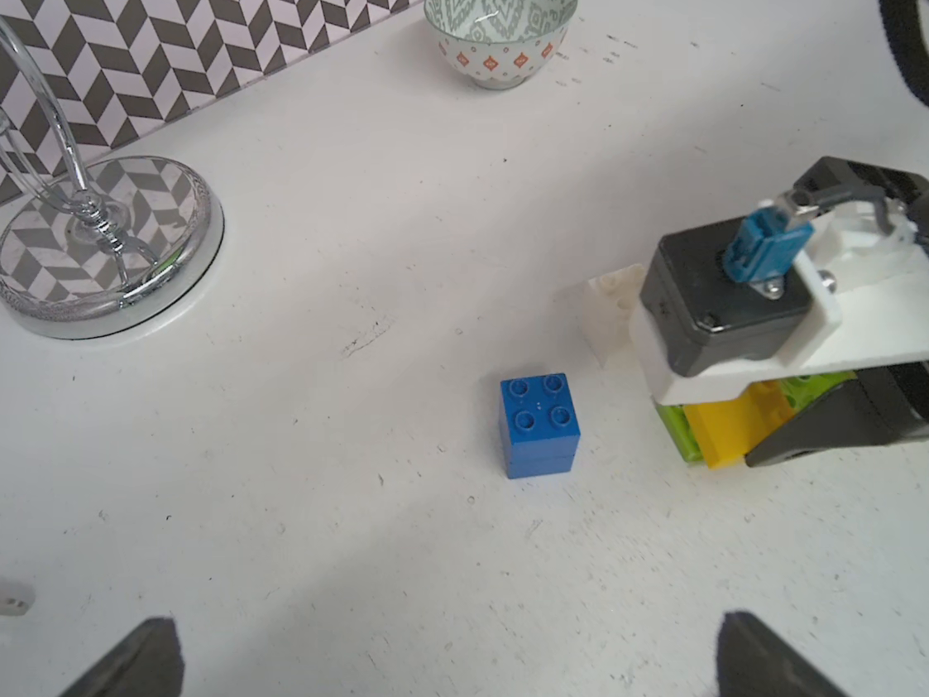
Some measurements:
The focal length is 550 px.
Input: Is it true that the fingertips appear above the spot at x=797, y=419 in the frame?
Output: No.
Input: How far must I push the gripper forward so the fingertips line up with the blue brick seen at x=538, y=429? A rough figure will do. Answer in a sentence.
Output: The fingertips would come level with the blue brick seen at x=538, y=429 after a forward move of 136 mm.
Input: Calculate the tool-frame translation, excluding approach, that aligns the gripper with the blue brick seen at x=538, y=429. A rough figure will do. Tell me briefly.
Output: You'd move 56 mm right and 69 mm down.
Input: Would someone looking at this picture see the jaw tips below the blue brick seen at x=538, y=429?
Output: Yes.
